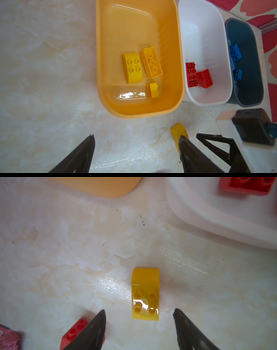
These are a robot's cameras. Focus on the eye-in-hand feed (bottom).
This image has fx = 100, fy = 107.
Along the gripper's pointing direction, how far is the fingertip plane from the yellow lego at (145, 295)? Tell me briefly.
1.9 centimetres or so.
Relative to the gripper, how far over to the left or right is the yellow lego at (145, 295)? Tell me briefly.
It comes to 0.7 centimetres right.
